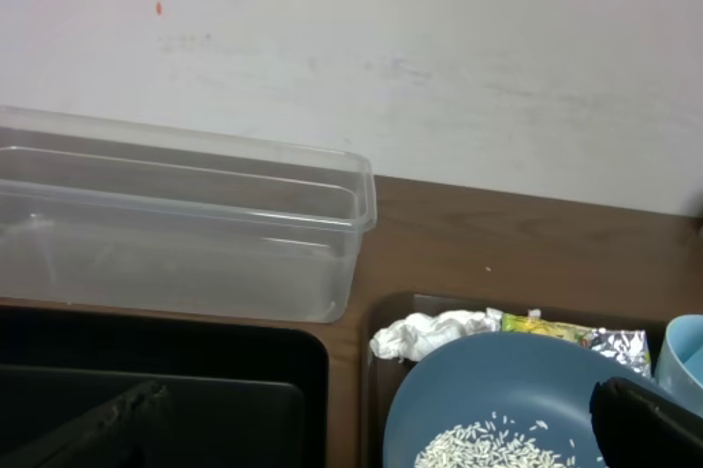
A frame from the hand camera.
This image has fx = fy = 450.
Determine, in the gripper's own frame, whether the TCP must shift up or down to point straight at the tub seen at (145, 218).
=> down
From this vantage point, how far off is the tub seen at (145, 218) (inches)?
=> ~11.4 in
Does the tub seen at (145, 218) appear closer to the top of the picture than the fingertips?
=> yes
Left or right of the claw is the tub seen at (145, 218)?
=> left
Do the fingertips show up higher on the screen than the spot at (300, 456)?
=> yes
